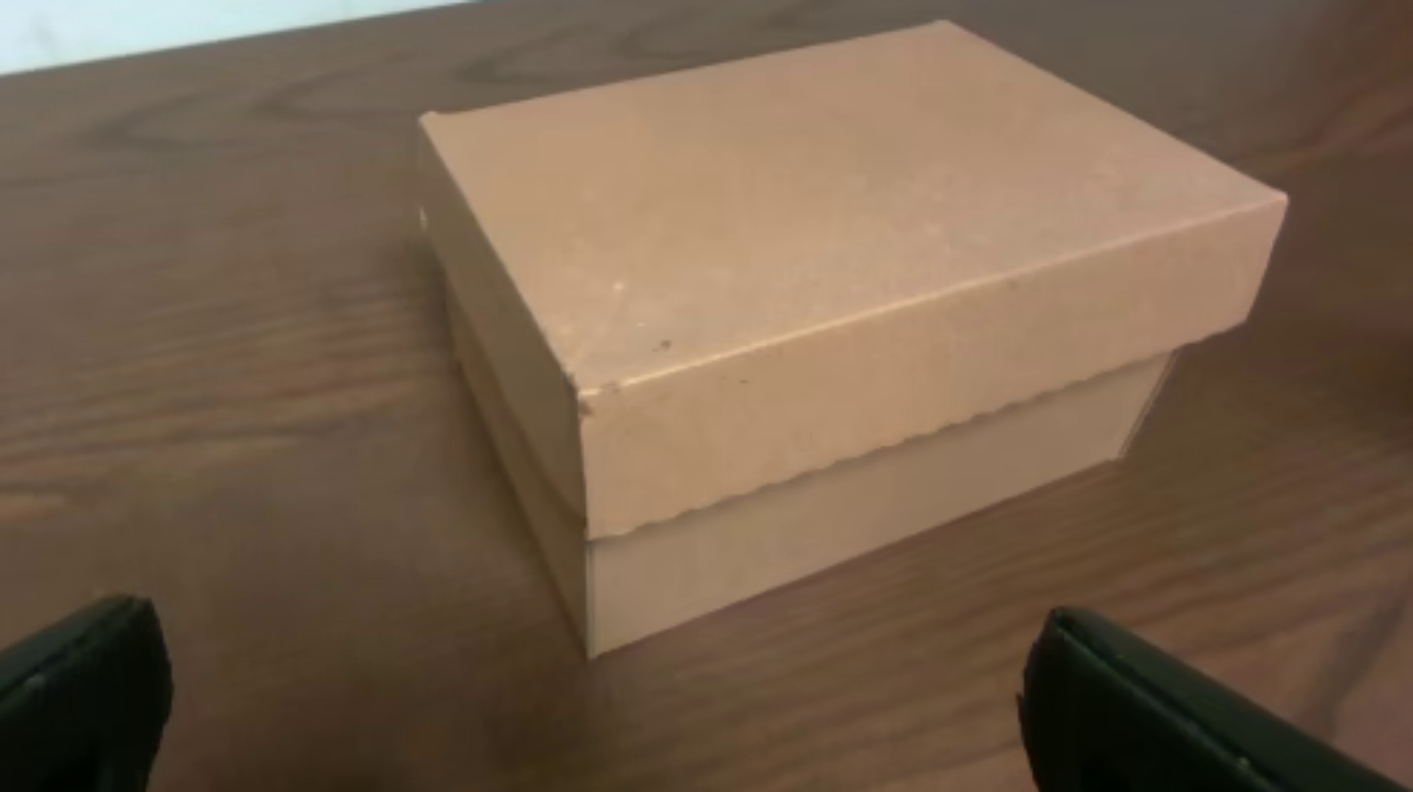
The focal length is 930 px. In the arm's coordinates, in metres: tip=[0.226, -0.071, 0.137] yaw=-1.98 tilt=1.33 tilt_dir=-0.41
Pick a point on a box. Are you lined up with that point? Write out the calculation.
Box: at (842, 267)
Going straight down, the gripper lands: below the image
Gap right in the image ~ 0.060 m
Gap up in the image ~ 0.127 m
Image right, in the arm's axes = (cos(yaw), sin(yaw)) = (cos(-1.98), sin(-1.98)) = (-0.398, -0.917)
Image up, in the arm's axes = (-sin(yaw), cos(yaw)) = (0.917, -0.398)
Move = gap right * image right + gap up * image up = 0.060 * (-0.398, -0.917) + 0.127 * (0.917, -0.398) = (0.093, -0.106) m
Goal = tip + move = (0.226, -0.071) + (0.093, -0.106) = (0.319, -0.177) m
Length of the move = sqrt(0.093**2 + (-0.106)**2) = 0.141 m
Lined up (within 0.02 m)? 0.141 >= 0.02, so no
